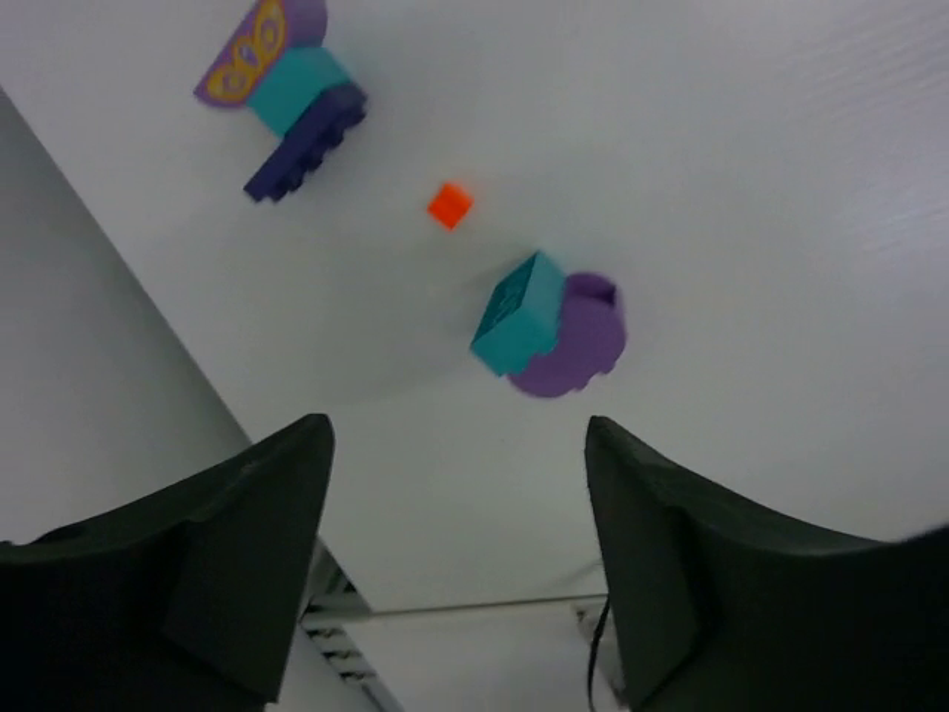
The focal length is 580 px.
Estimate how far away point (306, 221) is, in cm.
29.8
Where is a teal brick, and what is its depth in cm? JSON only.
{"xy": [294, 82], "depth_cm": 23.2}
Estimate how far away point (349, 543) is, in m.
0.427
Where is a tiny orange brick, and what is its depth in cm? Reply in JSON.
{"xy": [450, 206], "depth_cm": 27.1}
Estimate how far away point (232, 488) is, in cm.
9.6
